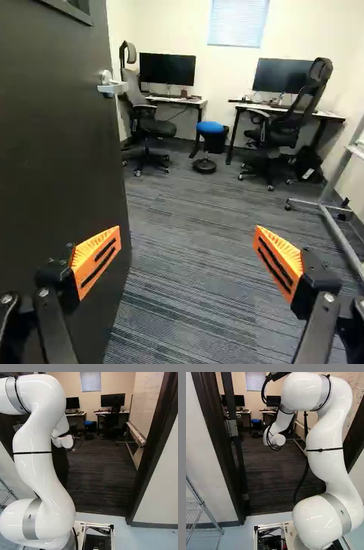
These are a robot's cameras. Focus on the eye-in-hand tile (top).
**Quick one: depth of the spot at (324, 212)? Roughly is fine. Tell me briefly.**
From the lens, the spot at (324, 212) is about 157 cm away.

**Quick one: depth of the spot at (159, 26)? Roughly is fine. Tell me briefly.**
From the lens, the spot at (159, 26) is about 262 cm away.

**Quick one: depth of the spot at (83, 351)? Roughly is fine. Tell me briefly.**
From the lens, the spot at (83, 351) is about 54 cm away.

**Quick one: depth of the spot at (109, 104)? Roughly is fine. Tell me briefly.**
From the lens, the spot at (109, 104) is about 64 cm away.

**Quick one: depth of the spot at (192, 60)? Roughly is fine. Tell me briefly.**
From the lens, the spot at (192, 60) is about 249 cm away.

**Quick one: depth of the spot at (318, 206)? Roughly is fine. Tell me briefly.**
From the lens, the spot at (318, 206) is about 166 cm away.

